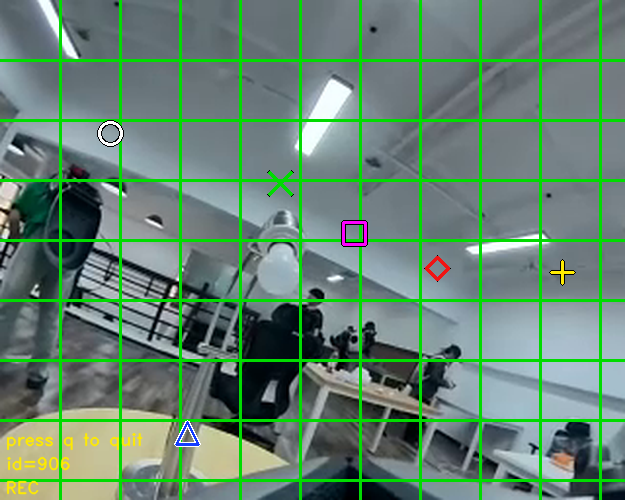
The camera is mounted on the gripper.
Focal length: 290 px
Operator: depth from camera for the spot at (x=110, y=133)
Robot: 4.04 metres
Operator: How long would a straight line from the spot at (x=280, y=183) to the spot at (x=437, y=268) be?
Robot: 3.04 metres
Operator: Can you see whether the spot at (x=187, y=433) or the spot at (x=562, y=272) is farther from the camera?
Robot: the spot at (x=562, y=272)
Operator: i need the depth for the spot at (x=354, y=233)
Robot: 4.69 metres
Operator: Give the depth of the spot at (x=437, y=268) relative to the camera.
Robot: 5.00 metres
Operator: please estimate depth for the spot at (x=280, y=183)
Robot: 4.51 metres
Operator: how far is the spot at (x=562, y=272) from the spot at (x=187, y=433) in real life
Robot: 5.16 metres
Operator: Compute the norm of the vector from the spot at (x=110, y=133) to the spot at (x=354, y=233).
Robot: 4.04 metres
